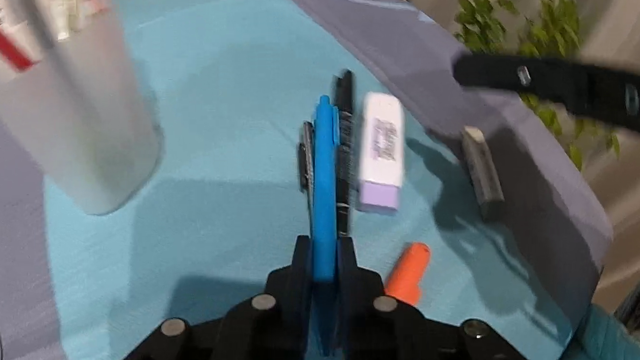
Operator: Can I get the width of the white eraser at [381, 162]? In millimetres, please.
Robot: 24 mm.
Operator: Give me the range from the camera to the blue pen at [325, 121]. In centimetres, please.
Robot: 15.9 cm.
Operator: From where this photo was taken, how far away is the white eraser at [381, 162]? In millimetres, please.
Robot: 153 mm.
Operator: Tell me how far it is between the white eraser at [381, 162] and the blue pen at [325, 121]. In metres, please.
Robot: 0.038 m.
